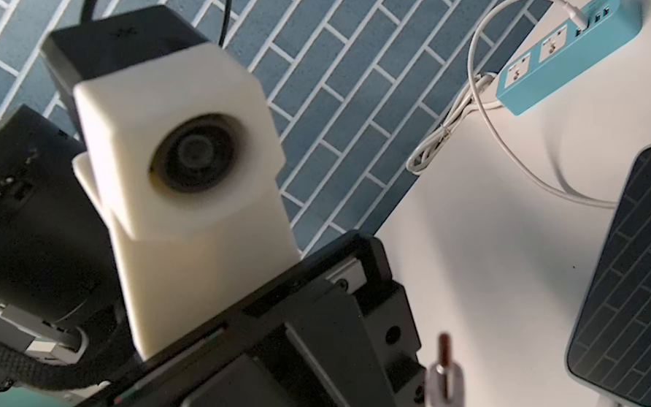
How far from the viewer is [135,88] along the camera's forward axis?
12.0cm

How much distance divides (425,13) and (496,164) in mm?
255

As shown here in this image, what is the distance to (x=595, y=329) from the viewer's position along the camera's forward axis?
0.262 meters

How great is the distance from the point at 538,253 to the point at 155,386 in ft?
0.997

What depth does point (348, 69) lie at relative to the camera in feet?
2.201

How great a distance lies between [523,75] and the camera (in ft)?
1.532

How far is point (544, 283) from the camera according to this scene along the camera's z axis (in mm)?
338

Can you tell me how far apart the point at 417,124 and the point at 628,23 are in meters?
0.348

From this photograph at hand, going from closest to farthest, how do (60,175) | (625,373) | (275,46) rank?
(60,175)
(625,373)
(275,46)

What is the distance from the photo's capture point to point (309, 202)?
0.749 metres

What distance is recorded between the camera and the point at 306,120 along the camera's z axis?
70.2 centimetres

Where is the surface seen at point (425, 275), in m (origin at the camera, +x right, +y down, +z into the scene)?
(0.108, 0.068, 0.502)

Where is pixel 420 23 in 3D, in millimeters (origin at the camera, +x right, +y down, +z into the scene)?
(134, -229, 641)

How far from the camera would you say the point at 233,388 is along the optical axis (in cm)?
12.5

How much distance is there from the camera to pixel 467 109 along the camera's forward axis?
63.5 cm

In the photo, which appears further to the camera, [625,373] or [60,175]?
[625,373]

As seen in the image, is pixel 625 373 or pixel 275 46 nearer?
pixel 625 373

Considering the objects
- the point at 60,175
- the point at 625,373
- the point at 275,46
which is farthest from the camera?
the point at 275,46

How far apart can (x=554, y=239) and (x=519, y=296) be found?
0.159 feet

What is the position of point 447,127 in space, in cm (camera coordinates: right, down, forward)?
(18.0, -10.1, 67.8)

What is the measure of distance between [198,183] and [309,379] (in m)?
0.050

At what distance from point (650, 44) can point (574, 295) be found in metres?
0.217
